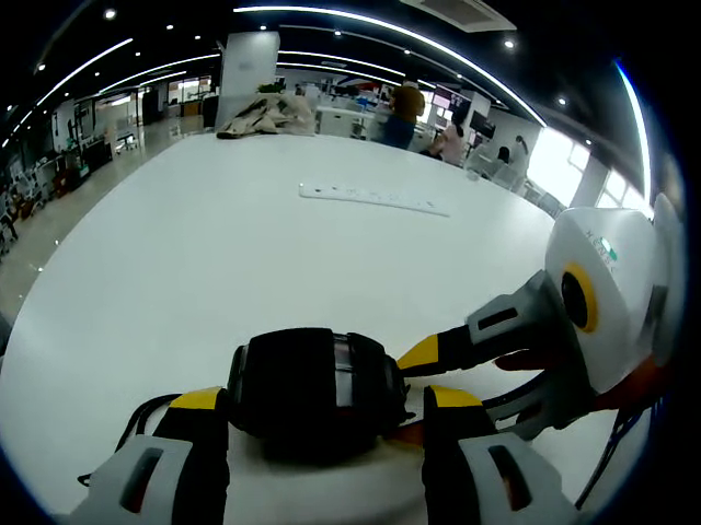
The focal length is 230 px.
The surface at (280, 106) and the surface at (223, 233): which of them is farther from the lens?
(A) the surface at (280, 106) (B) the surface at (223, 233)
(A)
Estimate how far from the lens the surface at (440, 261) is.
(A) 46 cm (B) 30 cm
(B)
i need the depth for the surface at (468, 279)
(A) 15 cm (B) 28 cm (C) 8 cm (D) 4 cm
(B)
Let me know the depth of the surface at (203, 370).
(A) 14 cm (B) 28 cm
(A)
